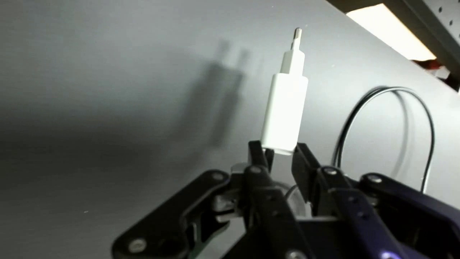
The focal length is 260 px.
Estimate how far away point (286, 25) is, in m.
0.241
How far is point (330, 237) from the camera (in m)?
0.087
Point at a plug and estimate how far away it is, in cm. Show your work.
Position in the image: (285, 111)
Edges: (270, 87), (306, 94)
Size in pixels = √((306 - 270)² + (94 - 87)²) = 37 px
Actual size ≈ 2.4 cm
Distance = focal length × actual size / size in pixels = 260 × 2.4 / 37 = 16.9 cm
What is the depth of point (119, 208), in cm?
20.4
